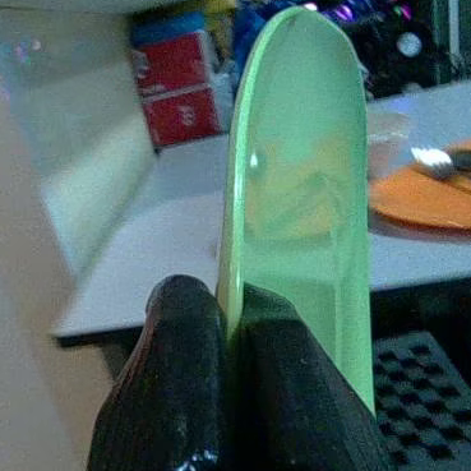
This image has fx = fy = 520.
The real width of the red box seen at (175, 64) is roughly 9.2 cm.
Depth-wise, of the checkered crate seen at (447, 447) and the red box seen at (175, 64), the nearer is the checkered crate.
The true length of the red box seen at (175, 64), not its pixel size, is 14.8 cm.
